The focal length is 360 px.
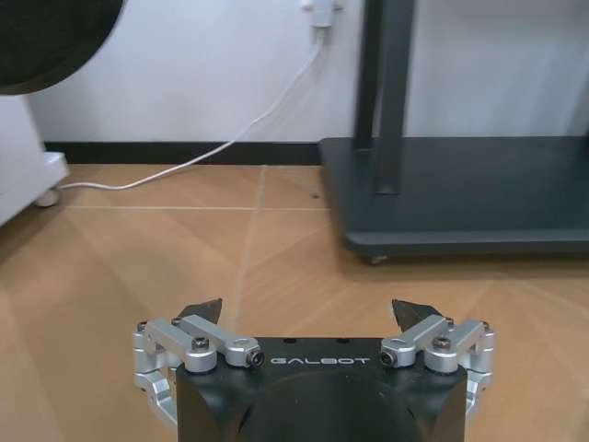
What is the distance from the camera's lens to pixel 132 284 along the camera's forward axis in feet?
1.782

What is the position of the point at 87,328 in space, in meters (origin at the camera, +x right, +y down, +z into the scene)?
(-0.265, 0.138, 0.469)

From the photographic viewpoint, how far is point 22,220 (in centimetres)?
70.3

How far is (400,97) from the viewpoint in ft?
1.783

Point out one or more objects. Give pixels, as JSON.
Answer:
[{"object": "white cable", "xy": [231, 138]}]

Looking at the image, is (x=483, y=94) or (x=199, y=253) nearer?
(x=199, y=253)

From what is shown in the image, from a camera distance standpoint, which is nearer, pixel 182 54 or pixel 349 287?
pixel 349 287

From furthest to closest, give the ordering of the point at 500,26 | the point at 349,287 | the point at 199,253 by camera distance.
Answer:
the point at 500,26 → the point at 199,253 → the point at 349,287

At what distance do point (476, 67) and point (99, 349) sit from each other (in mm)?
907

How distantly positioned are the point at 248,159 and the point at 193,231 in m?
0.330

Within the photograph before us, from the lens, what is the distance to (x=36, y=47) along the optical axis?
11.32 inches

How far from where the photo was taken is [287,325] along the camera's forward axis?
475mm

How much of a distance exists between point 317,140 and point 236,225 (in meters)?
0.354

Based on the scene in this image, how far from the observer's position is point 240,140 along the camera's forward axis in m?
0.919

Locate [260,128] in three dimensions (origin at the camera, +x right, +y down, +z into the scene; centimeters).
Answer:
(-7.2, -23.6, 90.1)

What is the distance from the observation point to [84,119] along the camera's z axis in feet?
2.956

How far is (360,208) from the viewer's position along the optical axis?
56.4 cm

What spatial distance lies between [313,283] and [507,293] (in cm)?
28.4
